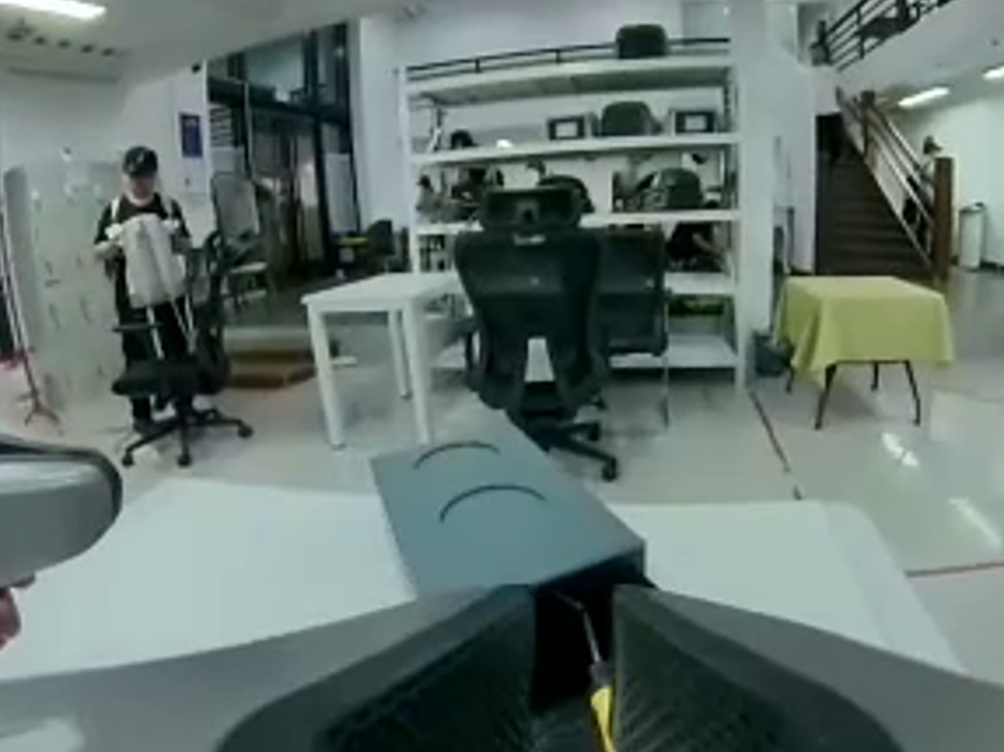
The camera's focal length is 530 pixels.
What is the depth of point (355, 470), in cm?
224.8
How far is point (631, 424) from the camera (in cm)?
255.9
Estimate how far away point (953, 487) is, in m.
1.811
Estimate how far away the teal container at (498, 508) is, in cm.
38.7
